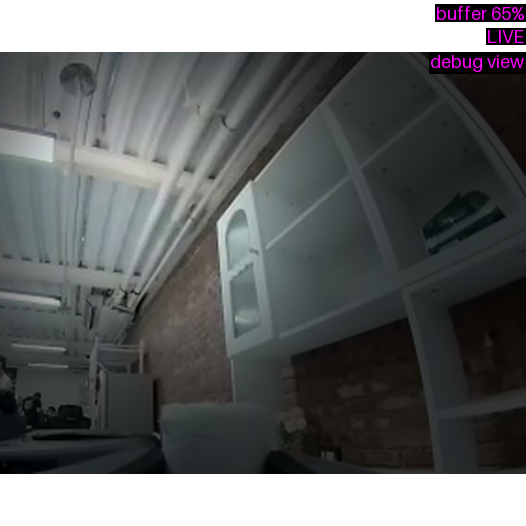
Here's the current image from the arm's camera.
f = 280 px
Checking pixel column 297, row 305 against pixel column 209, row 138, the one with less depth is pixel column 297, row 305.
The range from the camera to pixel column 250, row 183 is 118.0 cm.
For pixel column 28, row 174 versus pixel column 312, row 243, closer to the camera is pixel column 312, row 243.
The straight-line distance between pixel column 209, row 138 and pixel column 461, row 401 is 185.7 cm.
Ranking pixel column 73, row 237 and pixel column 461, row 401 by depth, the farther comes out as pixel column 73, row 237.
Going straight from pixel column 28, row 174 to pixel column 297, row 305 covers 252.6 cm.
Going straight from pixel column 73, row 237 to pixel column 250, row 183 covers 256.8 cm.
